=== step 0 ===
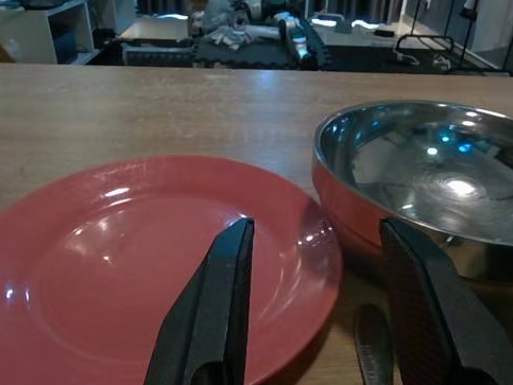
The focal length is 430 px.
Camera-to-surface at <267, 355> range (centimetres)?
19.4cm.
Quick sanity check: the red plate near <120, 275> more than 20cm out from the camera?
Yes.
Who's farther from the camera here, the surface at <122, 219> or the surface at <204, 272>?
The surface at <122, 219>.
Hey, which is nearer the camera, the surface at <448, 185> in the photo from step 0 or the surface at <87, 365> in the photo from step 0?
The surface at <87, 365> in the photo from step 0.
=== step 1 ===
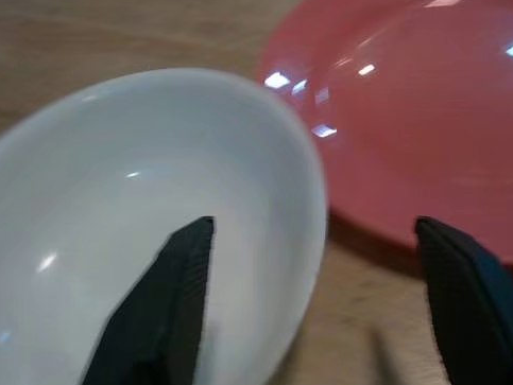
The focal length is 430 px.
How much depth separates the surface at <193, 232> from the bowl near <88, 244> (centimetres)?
8.5cm.
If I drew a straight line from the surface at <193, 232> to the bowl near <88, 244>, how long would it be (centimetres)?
10.2cm.
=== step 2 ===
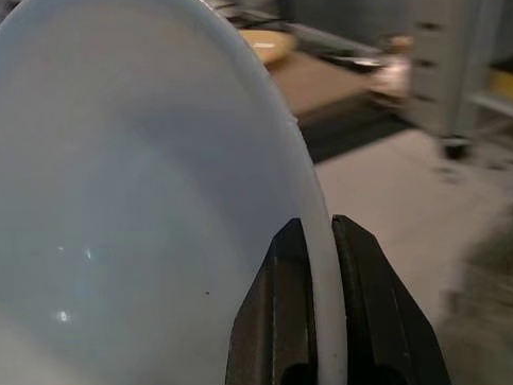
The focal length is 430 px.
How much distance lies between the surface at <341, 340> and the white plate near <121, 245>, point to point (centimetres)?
9.7cm.
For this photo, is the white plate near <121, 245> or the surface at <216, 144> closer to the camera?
The surface at <216, 144>.
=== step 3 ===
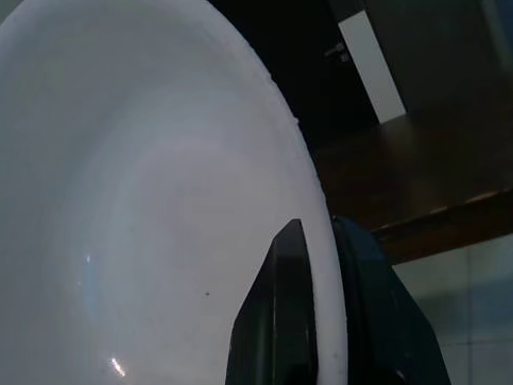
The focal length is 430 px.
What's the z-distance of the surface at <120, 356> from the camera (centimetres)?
14.2cm.
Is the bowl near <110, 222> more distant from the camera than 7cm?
Yes.
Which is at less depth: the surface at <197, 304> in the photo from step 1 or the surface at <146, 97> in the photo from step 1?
The surface at <197, 304> in the photo from step 1.
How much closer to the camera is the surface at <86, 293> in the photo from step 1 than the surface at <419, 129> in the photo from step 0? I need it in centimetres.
13.5cm.
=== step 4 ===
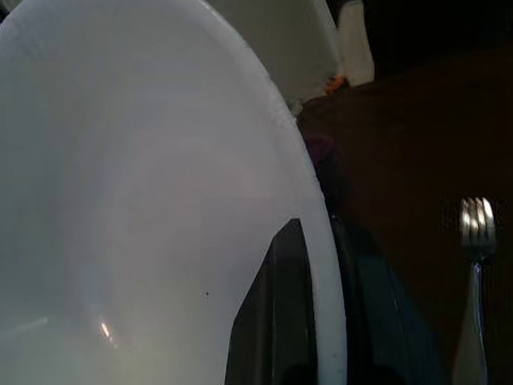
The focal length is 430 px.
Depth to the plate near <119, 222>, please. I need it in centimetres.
14.2cm.
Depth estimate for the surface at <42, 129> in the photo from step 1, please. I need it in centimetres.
17.5cm.
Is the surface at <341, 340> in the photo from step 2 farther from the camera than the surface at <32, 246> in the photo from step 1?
No.
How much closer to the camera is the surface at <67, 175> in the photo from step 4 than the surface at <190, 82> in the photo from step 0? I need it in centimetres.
41.2cm.
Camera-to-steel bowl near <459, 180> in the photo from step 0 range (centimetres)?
28.5cm.
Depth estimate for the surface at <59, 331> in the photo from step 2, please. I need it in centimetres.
15.3cm.
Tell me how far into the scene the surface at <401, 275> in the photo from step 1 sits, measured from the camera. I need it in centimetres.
15.8cm.
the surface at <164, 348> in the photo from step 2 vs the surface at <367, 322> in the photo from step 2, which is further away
The surface at <164, 348> in the photo from step 2.
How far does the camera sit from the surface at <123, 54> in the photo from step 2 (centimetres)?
11.7cm.
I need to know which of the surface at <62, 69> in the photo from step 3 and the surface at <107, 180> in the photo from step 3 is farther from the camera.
The surface at <107, 180> in the photo from step 3.
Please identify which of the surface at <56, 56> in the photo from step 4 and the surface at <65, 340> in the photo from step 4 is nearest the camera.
The surface at <56, 56> in the photo from step 4.
